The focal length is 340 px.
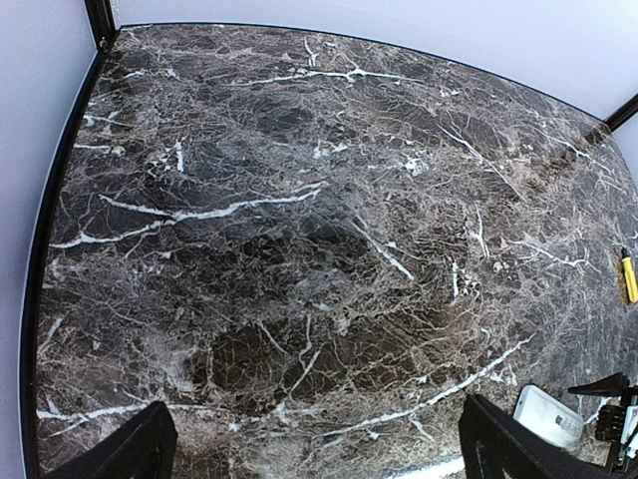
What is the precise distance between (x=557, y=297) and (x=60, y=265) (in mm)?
585

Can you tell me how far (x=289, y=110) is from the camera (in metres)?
0.385

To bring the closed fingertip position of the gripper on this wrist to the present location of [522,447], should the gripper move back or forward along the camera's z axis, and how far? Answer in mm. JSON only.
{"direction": "back", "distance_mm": 35}

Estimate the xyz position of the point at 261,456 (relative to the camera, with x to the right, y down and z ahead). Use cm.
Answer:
(-4.1, 18.1, 24.7)

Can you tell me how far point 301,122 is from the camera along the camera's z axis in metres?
0.381

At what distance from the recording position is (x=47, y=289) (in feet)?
0.835

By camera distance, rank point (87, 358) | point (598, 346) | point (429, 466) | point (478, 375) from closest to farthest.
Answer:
point (87, 358) → point (429, 466) → point (478, 375) → point (598, 346)

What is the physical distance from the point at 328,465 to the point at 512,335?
0.820ft

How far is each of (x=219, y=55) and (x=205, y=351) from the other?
36.5 cm

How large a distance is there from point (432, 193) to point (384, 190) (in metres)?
0.064

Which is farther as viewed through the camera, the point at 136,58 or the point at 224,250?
the point at 136,58

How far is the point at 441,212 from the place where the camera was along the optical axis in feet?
1.236

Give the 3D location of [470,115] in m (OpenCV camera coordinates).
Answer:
(0.243, -0.192, 0.461)

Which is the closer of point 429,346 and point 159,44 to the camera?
point 429,346

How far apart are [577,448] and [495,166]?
16.30 inches

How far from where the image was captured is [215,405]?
256 mm

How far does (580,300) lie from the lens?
0.385 metres

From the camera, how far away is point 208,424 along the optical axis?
249mm

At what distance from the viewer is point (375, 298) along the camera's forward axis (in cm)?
32.1

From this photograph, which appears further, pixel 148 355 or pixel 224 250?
pixel 224 250

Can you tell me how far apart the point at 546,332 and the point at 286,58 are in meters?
0.496

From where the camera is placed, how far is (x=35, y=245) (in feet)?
0.911

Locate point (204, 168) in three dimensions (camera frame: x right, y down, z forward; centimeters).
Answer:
(-10.8, -7.4, 33.4)

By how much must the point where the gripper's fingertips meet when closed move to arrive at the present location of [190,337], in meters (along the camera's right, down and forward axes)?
(-0.105, 0.029, 0.180)

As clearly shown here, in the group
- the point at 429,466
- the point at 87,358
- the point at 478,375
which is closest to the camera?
the point at 87,358

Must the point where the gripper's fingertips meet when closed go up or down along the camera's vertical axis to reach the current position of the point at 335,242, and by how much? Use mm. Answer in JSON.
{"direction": "up", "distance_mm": 52}

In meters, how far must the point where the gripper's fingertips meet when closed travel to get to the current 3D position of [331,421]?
0.206
